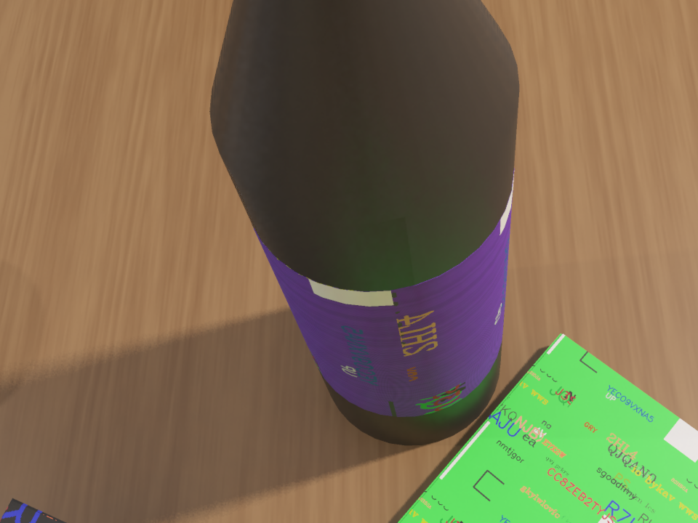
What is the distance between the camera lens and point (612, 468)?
0.34 metres

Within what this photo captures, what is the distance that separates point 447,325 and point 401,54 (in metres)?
0.11

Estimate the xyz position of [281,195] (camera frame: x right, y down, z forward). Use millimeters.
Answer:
(-15, -15, 200)

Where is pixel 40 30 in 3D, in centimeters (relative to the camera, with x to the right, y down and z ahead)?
(-17.4, -13.0, 49.7)

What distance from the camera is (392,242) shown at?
0.680 feet

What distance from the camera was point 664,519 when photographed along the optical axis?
326 mm

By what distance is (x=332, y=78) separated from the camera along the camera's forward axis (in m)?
0.18

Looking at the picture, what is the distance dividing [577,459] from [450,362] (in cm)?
8.7

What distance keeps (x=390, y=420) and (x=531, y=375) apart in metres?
0.07

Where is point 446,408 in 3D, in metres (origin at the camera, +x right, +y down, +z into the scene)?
(0.036, 0.055, 0.328)

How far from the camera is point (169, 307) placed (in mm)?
406

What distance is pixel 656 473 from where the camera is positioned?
334mm

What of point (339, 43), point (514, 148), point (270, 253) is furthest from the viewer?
point (270, 253)

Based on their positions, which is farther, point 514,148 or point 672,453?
point 672,453

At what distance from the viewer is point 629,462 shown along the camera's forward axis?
0.34 m

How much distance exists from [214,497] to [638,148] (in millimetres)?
248

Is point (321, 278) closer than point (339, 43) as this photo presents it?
No

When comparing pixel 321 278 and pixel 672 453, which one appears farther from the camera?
pixel 672 453

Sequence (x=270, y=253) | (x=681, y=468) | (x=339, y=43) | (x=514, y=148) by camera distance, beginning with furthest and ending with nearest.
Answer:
(x=681, y=468)
(x=270, y=253)
(x=514, y=148)
(x=339, y=43)

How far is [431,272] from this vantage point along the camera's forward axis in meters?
0.23

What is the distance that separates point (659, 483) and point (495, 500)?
0.202 ft

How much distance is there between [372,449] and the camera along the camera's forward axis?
1.195 feet

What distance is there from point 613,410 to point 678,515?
4.5 cm
